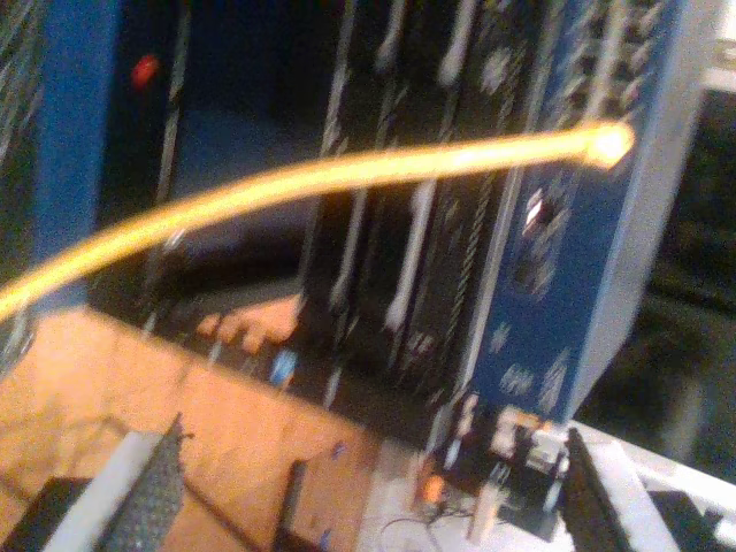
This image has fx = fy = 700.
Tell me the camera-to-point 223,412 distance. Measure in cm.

144.1 cm.

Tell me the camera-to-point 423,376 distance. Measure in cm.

31.5 cm.

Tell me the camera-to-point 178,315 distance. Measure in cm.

39.9 cm.

